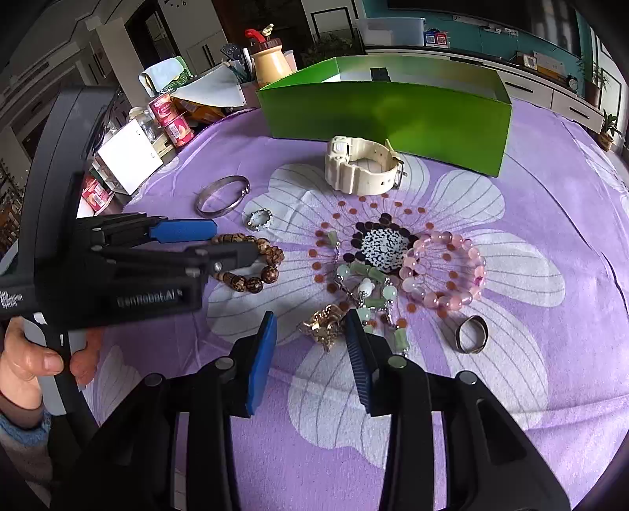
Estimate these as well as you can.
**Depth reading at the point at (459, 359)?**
100 mm.

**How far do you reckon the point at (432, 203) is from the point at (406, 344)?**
111 mm.

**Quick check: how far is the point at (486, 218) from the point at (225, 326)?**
201 mm.

